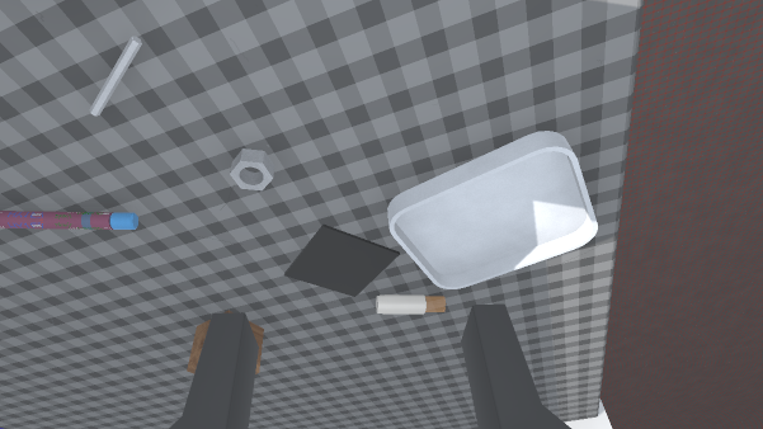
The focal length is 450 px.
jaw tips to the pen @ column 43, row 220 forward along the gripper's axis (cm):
11.1
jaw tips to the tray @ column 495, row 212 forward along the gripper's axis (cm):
12.0
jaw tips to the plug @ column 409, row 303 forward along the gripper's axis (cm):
11.2
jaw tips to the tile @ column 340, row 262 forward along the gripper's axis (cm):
12.0
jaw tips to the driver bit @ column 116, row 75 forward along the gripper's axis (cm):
11.7
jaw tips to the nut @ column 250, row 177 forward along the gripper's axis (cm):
11.7
